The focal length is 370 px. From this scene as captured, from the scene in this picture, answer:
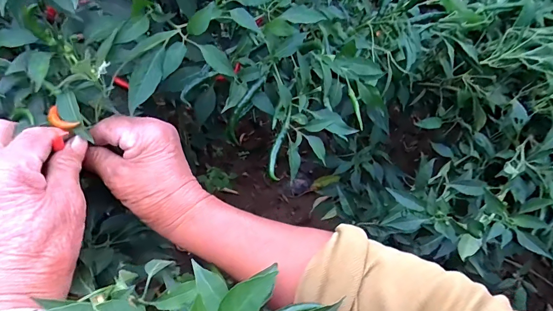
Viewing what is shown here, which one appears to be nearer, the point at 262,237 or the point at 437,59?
the point at 262,237

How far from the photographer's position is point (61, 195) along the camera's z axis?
240mm

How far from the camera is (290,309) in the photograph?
8.55 inches

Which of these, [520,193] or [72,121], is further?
[520,193]

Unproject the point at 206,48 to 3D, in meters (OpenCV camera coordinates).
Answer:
(-0.065, -0.099, 0.341)

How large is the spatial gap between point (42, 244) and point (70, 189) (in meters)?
0.043

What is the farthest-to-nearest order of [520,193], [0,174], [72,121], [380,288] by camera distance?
[520,193] → [72,121] → [380,288] → [0,174]

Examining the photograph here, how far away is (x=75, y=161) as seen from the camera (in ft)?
0.899

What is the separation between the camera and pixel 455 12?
0.465 m

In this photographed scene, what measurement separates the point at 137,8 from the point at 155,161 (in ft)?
0.420

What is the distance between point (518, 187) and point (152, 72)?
16.96 inches

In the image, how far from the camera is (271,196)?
96.8 cm

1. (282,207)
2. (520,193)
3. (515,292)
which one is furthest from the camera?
(282,207)

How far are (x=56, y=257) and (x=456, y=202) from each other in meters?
0.491

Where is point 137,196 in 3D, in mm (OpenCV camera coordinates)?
(-111, 32, 293)

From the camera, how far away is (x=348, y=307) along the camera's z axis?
0.817ft

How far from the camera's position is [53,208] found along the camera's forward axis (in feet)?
0.756

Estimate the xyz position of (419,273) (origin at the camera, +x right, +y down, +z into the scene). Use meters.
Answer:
(0.099, 0.082, 0.255)

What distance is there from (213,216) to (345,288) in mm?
114

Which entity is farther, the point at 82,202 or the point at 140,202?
the point at 140,202

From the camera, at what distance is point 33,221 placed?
22.0cm

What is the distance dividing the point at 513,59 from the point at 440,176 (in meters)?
0.178

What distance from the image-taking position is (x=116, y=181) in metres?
0.296
